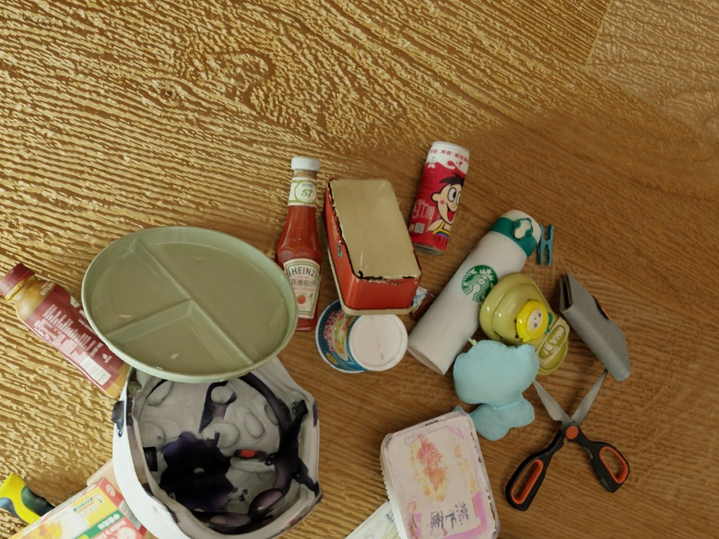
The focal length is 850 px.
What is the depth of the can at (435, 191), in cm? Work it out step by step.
Opposite edges: (453, 143), (423, 252)
Physical span across the line of sight ~ 14.0 cm
Span in pixels = sqrt((453 - 423)**2 + (252 - 143)**2) = 113 px
Depth = focal length * physical span / span in pixels = 850 * 14.0 / 113 = 105.3 cm
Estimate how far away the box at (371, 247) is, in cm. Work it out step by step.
Opposite edges: (358, 179), (384, 314)
Physical span across the line of sight ~ 15.7 cm
Span in pixels = sqrt((384 - 358)**2 + (314 - 179)**2) = 137 px
Depth = focal length * physical span / span in pixels = 850 * 15.7 / 137 = 97.4 cm
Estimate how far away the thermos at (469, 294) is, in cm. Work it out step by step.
Opposite edges: (528, 215), (421, 362)
Physical span across the line of sight ~ 22.9 cm
Span in pixels = sqrt((528 - 421)**2 + (362 - 215)**2) = 182 px
Depth = focal length * physical span / span in pixels = 850 * 22.9 / 182 = 107.0 cm
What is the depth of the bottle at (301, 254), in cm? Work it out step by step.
Opposite edges: (299, 156), (299, 331)
Physical span across the line of sight ~ 20.7 cm
Span in pixels = 331 - 156 = 175 px
Depth = focal length * physical span / span in pixels = 850 * 20.7 / 175 = 100.5 cm
